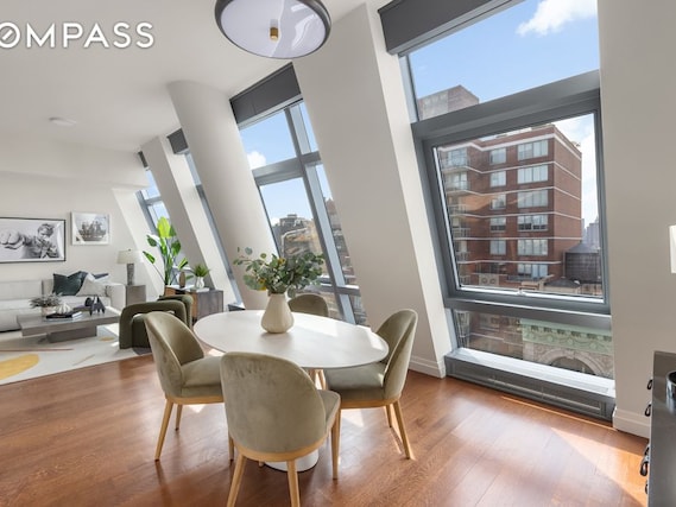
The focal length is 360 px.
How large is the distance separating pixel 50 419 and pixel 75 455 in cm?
73

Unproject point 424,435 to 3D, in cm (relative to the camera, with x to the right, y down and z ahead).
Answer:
(61, 129, 261)

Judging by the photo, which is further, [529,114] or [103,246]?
[103,246]

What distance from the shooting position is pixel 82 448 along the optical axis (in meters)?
2.41

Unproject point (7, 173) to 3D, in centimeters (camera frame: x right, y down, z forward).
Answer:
(-557, -134, 589)

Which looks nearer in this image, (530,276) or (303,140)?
(530,276)

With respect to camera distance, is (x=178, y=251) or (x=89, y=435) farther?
(x=178, y=251)

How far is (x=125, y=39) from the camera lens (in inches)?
127

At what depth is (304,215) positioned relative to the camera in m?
4.74

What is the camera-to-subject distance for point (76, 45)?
10.7ft

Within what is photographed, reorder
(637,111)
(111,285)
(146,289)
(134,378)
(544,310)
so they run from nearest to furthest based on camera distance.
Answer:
(637,111), (544,310), (134,378), (111,285), (146,289)

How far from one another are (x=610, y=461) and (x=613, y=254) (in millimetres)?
1274

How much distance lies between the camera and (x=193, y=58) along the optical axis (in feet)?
11.9

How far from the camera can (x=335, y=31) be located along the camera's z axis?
2962 millimetres

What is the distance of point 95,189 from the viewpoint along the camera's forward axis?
7204 millimetres

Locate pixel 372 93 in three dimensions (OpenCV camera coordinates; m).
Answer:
(0.27, -1.29, 2.93)

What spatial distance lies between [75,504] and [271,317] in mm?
1429

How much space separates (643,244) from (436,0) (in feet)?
7.06

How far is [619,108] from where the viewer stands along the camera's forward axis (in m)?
2.17

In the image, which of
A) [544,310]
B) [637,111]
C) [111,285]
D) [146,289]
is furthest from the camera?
[146,289]

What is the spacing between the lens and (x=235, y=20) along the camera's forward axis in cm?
170

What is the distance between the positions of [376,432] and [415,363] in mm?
1323

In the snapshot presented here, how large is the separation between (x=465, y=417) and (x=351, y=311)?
2.03m
